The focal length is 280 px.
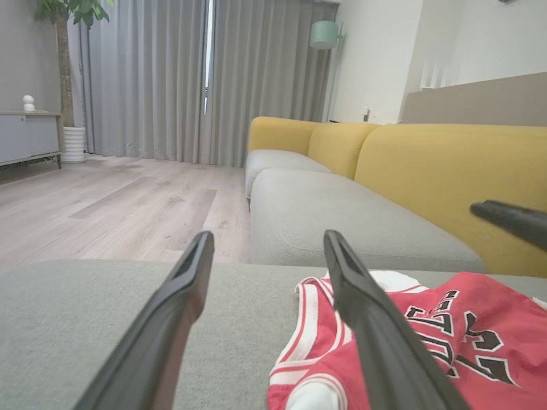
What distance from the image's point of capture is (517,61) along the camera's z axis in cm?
132.7

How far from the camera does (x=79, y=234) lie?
1.282 metres

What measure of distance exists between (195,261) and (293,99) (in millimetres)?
3733

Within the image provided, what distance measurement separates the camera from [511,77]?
3.536 feet

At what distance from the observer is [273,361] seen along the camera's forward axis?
24.9cm

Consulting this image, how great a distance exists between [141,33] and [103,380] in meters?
3.996

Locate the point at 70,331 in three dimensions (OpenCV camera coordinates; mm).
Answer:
(-203, 126, 261)

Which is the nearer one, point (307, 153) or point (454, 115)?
point (454, 115)

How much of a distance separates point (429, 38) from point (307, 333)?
6.759 ft

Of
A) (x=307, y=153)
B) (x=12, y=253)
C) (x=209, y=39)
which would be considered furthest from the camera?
(x=209, y=39)

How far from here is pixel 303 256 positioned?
0.621 meters

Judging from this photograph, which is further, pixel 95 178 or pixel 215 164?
pixel 215 164

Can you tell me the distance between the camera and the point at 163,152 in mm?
3542

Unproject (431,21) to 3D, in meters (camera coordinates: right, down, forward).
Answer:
(0.950, -1.108, 1.703)

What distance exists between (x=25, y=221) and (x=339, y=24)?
353.5 cm

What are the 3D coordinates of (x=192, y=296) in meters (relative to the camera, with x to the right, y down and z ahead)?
(-0.023, 0.026, 0.076)

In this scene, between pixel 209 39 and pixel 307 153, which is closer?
pixel 307 153

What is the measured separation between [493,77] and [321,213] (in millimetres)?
1390

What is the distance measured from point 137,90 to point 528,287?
12.609ft

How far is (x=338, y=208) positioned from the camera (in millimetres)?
855

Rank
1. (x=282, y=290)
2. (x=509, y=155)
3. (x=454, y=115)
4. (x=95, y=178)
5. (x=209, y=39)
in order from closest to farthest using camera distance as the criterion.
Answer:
1. (x=282, y=290)
2. (x=509, y=155)
3. (x=454, y=115)
4. (x=95, y=178)
5. (x=209, y=39)

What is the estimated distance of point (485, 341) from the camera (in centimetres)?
28.7

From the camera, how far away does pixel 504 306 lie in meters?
0.332
